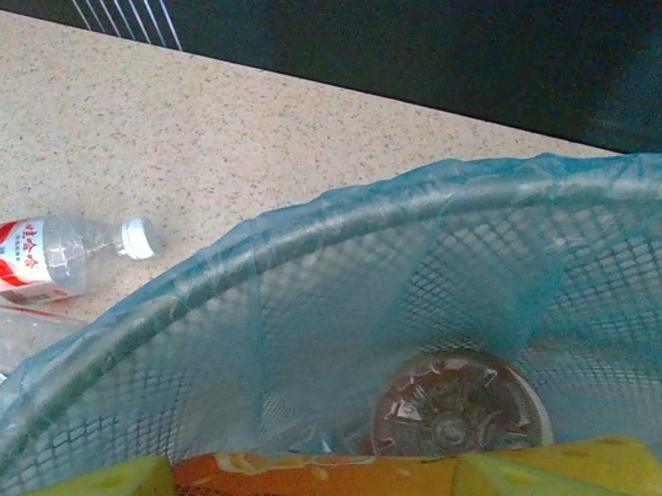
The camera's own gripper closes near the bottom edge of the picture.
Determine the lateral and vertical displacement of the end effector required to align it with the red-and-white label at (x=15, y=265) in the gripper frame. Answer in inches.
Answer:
left 8.6 in and down 2.4 in
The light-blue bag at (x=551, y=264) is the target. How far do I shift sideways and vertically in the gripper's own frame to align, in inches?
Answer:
right 2.1 in and up 1.3 in
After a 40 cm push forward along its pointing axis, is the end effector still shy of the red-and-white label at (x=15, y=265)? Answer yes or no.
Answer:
no
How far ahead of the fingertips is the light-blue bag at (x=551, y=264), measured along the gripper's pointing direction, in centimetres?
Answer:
3.3 cm
